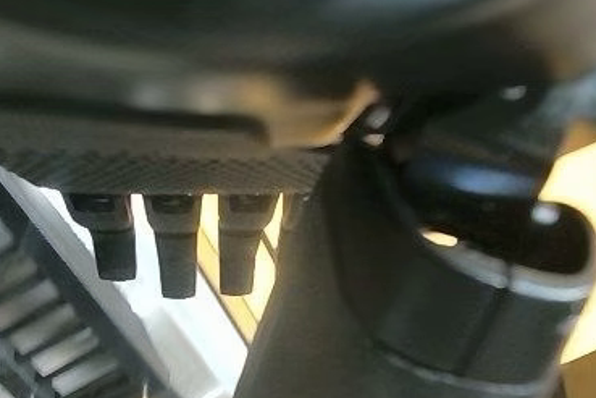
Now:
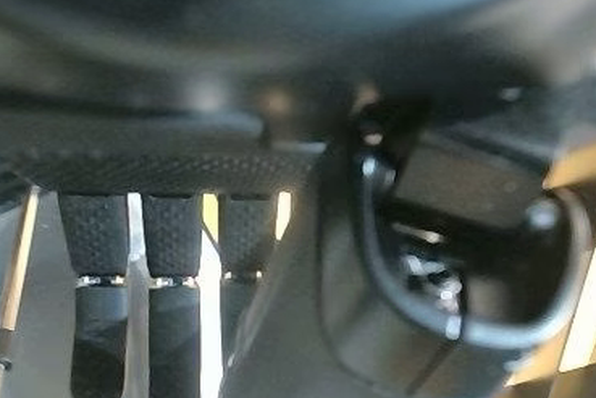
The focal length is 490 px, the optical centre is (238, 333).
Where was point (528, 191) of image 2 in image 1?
on the gripper
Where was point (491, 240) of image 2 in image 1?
on the gripper
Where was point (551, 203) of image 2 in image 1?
on the gripper
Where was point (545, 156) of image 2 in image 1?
on the gripper
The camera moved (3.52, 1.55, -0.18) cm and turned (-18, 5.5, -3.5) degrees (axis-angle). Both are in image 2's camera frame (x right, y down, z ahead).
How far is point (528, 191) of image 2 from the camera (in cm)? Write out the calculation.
Same point in image 1: it moves with the camera, so can't triangulate
Depth ~ 5.5 cm
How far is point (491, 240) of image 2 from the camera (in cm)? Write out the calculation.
Same point in image 1: it moves with the camera, so can't triangulate
Depth ~ 6.0 cm
